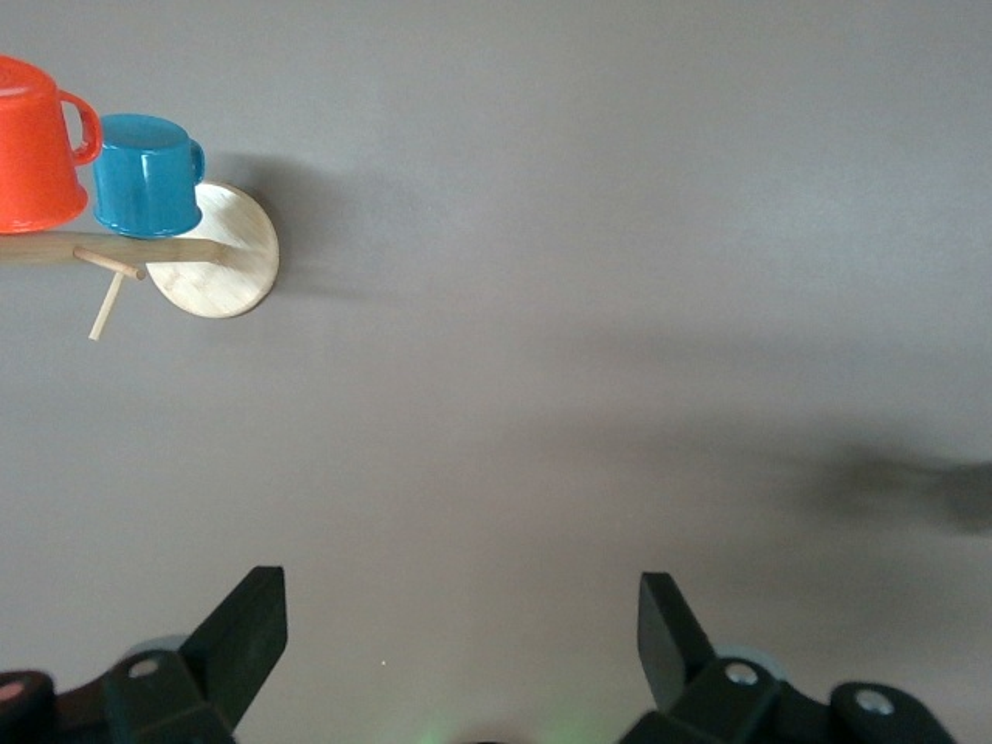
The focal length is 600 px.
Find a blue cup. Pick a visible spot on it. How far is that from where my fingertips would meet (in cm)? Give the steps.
Where the fingertips would meet: pixel (463, 605), depth ≈ 16.4 cm
Blue cup: pixel (149, 166), depth ≈ 43.0 cm
Forward = object depth - fingertip depth = 43.0 - 16.4 = 26.6 cm
Right of the fingertips ≈ -24.3 cm
Down from the fingertips ≈ -21.5 cm
Distance = √(forward² + right² + down²) = √(26.6² + (-24.3)² + (-21.5)²) = 42.0 cm
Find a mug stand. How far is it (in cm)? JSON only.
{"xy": [214, 272], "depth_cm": 58.7}
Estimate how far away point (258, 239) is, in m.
0.58
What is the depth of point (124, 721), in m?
0.10
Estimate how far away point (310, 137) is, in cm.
57.1
